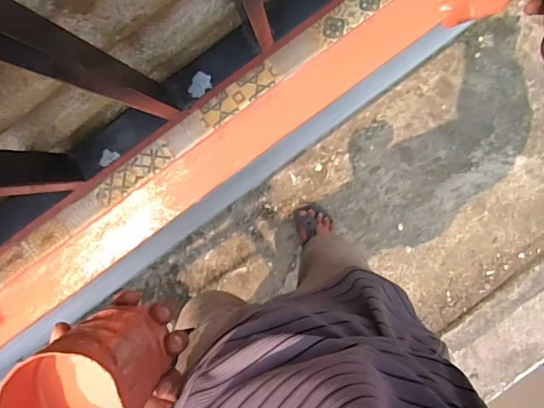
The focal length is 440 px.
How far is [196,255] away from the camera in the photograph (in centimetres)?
142.1

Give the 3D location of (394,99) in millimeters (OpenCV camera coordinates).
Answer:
(382, -321, 1319)

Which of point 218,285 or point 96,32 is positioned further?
point 218,285

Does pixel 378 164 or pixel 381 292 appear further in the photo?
pixel 378 164

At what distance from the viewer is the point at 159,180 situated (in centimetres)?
58.0

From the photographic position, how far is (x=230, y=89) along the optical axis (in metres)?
0.554

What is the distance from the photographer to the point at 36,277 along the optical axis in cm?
60.3

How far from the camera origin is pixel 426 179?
1323mm

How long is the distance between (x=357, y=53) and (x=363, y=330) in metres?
0.336

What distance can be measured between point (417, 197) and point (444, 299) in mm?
340

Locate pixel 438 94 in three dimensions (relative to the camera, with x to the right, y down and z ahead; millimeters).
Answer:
(515, -337, 1304)

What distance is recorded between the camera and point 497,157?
1.294 meters

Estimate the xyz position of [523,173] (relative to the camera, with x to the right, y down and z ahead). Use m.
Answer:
(0.770, -0.095, 1.276)

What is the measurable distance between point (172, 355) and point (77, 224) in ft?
0.848

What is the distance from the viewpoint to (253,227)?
4.579ft

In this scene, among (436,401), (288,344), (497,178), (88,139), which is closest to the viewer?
(436,401)

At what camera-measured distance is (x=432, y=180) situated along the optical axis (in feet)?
4.315

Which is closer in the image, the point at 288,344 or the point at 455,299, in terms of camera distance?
the point at 288,344

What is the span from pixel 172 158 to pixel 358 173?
0.876 metres

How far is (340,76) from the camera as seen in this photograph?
554mm

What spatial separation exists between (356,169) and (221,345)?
38.54 inches

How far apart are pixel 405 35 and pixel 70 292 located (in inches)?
21.27

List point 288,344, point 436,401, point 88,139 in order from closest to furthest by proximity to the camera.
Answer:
1. point 436,401
2. point 288,344
3. point 88,139
